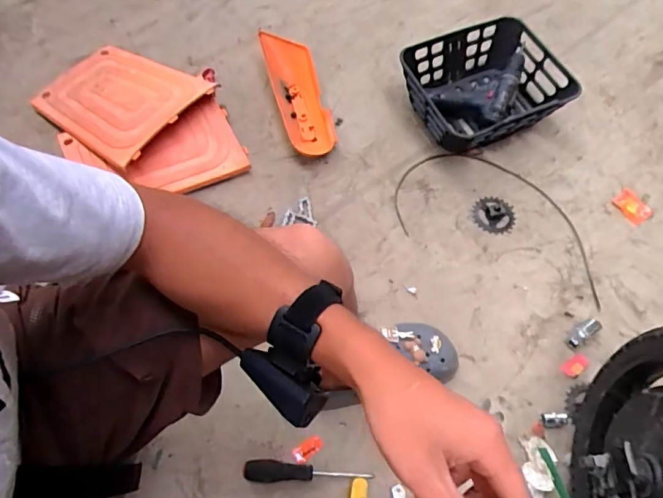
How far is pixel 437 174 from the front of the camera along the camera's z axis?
3.359 ft

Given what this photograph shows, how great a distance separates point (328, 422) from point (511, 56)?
2.839 feet

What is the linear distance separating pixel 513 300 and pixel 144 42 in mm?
1066

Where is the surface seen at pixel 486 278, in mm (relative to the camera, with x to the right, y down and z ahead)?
(298, 57, 916)

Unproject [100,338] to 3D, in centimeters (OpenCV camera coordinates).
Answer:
(-19.8, 7.6, 40.9)

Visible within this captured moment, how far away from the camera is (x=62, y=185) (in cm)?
31.0

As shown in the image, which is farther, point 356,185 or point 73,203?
point 356,185

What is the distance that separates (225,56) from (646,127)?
98.8 centimetres

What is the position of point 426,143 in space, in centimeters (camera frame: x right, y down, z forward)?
(20.9, -23.2, 105.1)

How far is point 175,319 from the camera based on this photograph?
41.0 cm

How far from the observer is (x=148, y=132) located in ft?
3.16

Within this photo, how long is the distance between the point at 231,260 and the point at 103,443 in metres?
0.26

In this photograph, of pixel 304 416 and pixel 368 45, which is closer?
pixel 304 416

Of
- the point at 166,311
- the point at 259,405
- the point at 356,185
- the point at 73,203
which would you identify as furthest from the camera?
the point at 356,185

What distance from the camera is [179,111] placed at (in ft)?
3.23

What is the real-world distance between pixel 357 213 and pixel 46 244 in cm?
70.6

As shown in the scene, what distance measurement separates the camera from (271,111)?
1.07 metres

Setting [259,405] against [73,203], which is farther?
[259,405]

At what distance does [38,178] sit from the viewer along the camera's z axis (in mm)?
300

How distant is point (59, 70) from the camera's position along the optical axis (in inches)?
42.88

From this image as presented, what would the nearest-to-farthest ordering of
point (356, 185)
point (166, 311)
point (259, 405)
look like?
point (166, 311) < point (259, 405) < point (356, 185)

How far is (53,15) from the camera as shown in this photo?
1.26 metres

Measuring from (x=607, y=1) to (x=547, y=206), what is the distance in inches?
26.73
